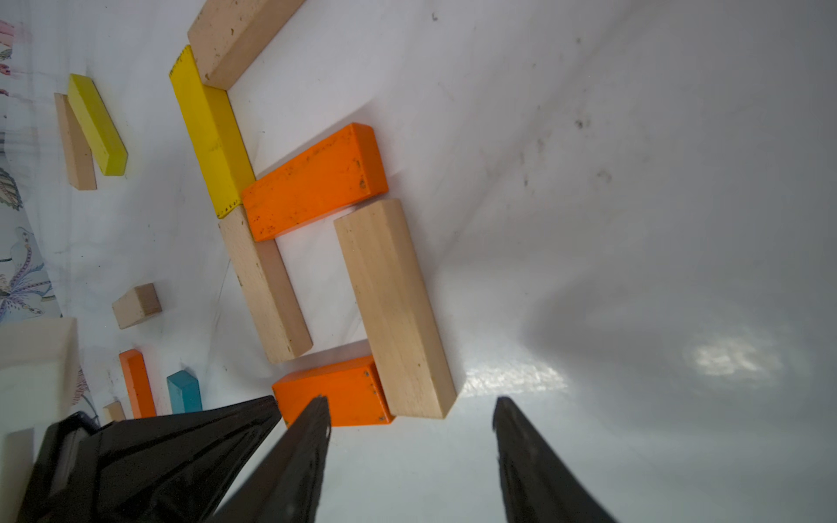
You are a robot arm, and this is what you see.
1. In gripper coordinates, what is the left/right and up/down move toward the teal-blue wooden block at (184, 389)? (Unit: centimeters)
Left: 20.5 centimeters; down: 13.6 centimeters.
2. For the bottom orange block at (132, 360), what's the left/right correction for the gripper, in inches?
Left: 12.5 inches.
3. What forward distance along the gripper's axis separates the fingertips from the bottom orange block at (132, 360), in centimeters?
About 18.2 centimeters.
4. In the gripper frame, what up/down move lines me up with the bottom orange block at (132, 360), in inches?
Down: 6.6 inches.
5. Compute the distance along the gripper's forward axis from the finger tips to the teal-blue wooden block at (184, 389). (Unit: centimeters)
About 12.1 centimeters.
